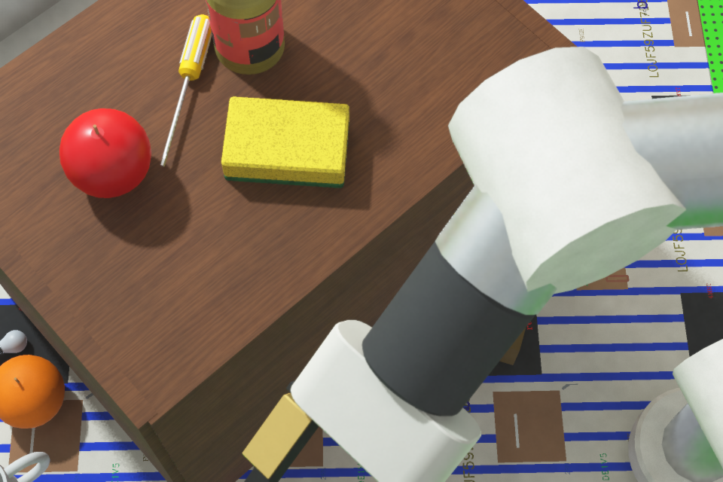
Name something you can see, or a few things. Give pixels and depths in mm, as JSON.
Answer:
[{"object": "sponge", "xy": [285, 142], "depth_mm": 853}]

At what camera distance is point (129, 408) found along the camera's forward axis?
79.7 cm

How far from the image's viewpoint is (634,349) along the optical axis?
115.4 cm

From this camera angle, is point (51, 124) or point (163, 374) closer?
point (163, 374)

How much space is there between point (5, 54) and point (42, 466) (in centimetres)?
47.2

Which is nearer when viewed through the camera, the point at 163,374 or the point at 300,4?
the point at 163,374

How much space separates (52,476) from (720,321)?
684mm

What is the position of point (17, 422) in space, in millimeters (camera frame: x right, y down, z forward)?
(-324, 171, 1072)

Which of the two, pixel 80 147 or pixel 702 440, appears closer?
pixel 80 147

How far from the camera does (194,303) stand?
0.830 m

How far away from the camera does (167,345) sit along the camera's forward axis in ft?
2.680

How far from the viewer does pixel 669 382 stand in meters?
1.140

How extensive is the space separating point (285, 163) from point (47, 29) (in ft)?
1.809

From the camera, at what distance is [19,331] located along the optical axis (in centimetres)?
113.6

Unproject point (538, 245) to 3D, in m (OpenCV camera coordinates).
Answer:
(0.088, 0.002, 0.566)

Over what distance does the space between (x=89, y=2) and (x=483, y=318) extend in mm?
843

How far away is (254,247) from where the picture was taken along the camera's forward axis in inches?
33.40

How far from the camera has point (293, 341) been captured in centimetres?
89.6
